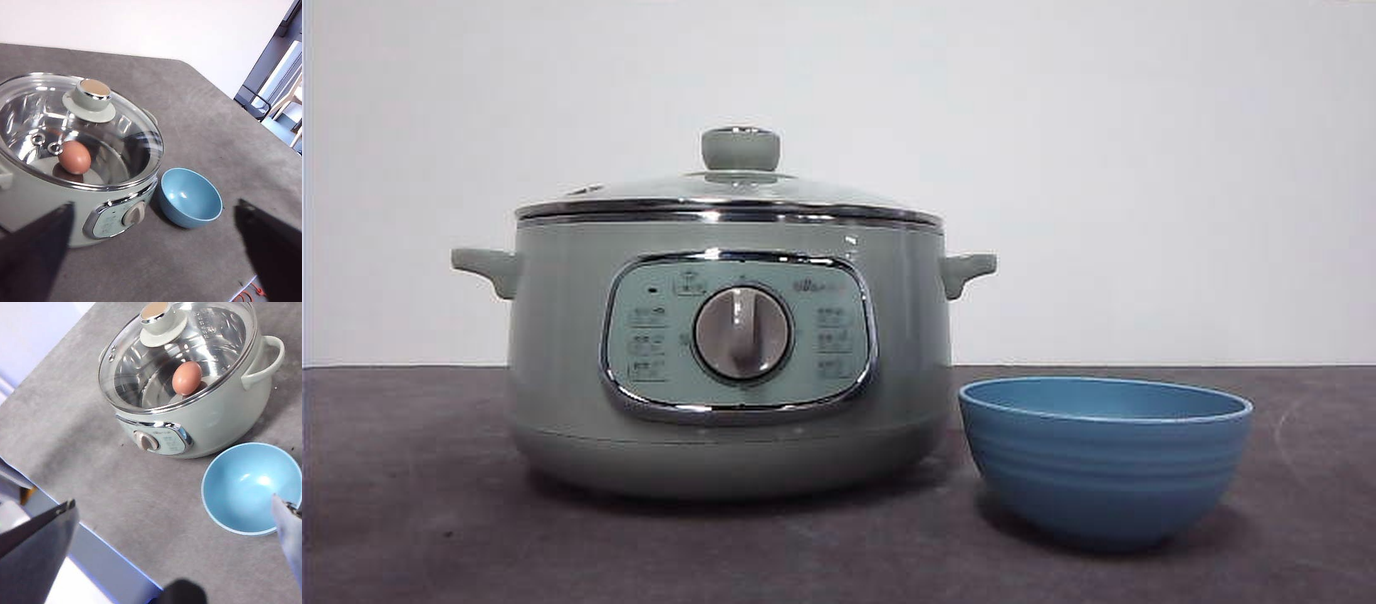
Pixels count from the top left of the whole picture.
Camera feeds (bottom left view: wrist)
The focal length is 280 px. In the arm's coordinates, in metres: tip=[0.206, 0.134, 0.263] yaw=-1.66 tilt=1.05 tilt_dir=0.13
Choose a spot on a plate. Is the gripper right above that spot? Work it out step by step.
Plate: at (252, 487)
Spot straight below the gripper: (250, 600)
Error right in the picture ≈ 0.023 m
Error up in the picture ≈ 0.132 m
Picture right, in the arm's axes = (cos(yaw), sin(yaw)) = (cos(-1.66), sin(-1.66)) = (-0.089, -0.996)
Picture up, in the arm's axes = (-sin(yaw), cos(yaw)) = (0.996, -0.089)
Move = error right · picture right + error up · picture up = 0.023 · (-0.089, -0.996) + 0.132 · (0.996, -0.089) = (0.129, -0.035) m
New position = tip + move = (0.206, 0.134) + (0.129, -0.035) = (0.335, 0.099) m
Distance to move = √(0.129² + (-0.035)²) = 0.134 m
Lined up (within 0.02 m)? 0.134 ≥ 0.02, so no
